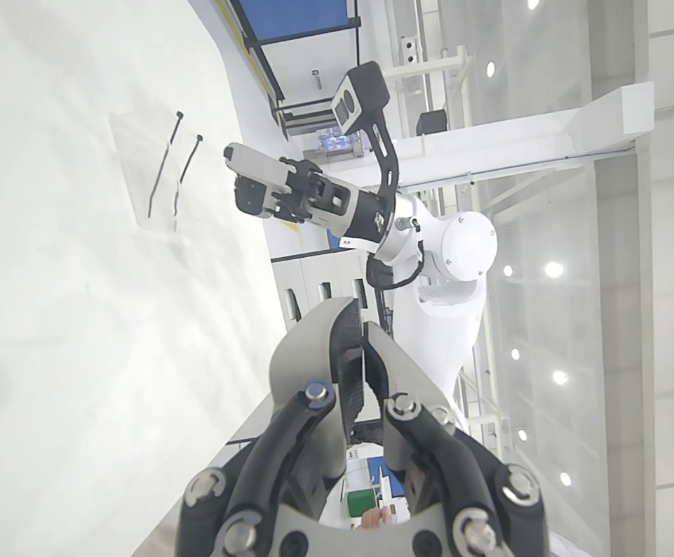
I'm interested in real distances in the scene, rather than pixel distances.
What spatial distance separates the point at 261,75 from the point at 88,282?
3353 millimetres

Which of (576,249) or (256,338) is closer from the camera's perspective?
(256,338)

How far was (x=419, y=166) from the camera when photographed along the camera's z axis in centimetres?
361.3

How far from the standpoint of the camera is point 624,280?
2.661 m

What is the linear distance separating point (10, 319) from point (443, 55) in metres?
5.464

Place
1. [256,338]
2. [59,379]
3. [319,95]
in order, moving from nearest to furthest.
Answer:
[59,379] < [256,338] < [319,95]

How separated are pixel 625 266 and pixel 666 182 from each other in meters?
0.746

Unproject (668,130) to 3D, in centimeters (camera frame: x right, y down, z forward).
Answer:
(239.2, -107.8, 221.3)

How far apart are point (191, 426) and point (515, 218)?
444.3 cm

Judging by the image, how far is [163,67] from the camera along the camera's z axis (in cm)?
39.8

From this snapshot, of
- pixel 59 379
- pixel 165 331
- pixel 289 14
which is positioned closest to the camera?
pixel 59 379

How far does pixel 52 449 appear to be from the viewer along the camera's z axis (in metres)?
0.180

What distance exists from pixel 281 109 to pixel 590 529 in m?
5.653

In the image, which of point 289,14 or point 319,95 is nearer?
point 289,14

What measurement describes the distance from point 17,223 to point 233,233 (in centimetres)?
31.0

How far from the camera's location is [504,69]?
378.1 centimetres

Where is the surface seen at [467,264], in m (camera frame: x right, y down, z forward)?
(0.139, -0.014, 0.332)

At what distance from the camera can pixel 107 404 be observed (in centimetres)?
22.3

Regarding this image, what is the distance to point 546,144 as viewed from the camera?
3.002 m

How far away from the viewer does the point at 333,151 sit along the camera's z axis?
4.370 meters

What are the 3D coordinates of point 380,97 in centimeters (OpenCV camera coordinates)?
(4.0, -15.7, 30.1)

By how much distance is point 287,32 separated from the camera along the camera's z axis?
2.595m

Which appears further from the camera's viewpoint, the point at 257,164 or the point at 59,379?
the point at 257,164
